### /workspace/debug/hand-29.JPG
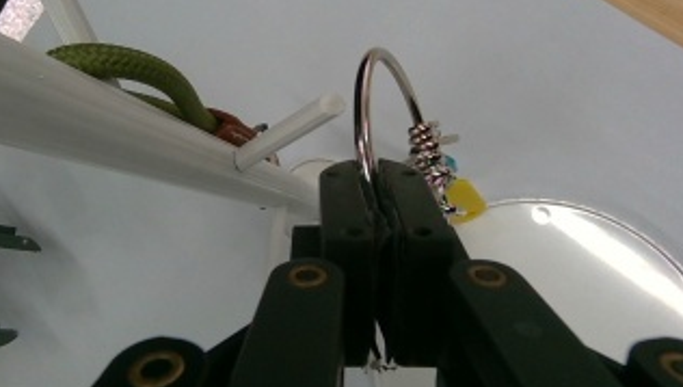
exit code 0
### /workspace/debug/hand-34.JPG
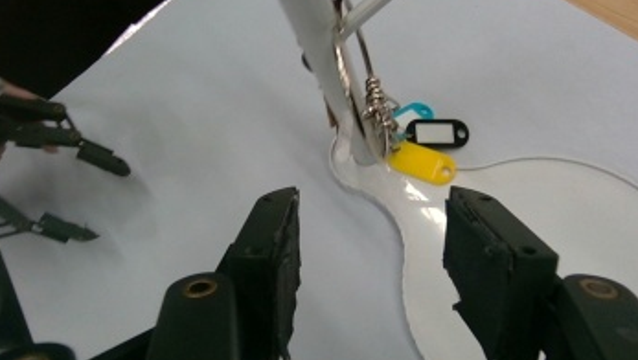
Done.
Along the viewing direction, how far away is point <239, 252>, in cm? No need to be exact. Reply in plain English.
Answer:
The camera is 7 centimeters from point <239, 252>.
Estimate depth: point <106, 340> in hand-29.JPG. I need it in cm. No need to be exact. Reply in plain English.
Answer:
33 centimeters or so.
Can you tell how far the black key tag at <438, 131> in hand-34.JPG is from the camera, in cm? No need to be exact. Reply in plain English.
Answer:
Roughly 29 centimeters.
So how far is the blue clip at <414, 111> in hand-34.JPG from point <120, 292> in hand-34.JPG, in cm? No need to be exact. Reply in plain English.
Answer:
~28 centimeters
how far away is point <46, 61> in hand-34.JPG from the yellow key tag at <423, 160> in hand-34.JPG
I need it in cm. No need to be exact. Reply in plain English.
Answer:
They're about 117 centimeters apart.
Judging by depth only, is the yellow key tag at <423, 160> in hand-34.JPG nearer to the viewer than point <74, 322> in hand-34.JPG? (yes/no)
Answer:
yes
